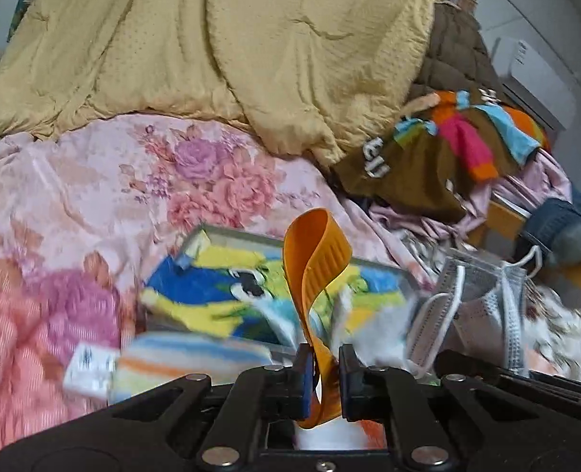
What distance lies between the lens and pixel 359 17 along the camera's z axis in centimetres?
95.4

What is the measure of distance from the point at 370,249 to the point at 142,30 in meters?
0.77

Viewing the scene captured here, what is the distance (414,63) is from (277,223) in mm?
586

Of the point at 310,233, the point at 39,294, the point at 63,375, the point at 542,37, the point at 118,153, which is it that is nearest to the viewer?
the point at 310,233

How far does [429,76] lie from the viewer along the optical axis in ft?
2.79

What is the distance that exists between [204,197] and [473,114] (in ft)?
2.06

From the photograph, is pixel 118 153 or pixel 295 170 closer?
pixel 118 153

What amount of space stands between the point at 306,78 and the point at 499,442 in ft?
3.46

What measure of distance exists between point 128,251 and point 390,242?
0.47 meters

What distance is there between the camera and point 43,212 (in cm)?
39.2

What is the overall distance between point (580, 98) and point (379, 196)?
239.9 cm

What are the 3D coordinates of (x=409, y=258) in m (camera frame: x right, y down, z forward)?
(0.215, 0.039, 0.620)

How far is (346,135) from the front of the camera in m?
0.85

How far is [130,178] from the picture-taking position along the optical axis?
1.993 feet

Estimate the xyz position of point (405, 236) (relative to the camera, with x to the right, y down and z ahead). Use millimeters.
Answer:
(235, -2, 706)

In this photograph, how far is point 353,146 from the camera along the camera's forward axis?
82.9cm

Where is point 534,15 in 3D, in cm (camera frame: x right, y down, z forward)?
(136.2, -136.0, 142.5)

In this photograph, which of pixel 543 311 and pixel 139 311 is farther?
pixel 543 311

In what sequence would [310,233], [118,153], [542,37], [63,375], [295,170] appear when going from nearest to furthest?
[310,233] < [63,375] < [118,153] < [295,170] < [542,37]

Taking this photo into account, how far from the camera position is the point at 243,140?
31.41 inches

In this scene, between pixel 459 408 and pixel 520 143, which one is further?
pixel 520 143

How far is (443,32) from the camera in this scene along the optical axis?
32.72 inches

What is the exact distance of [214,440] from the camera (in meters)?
0.06
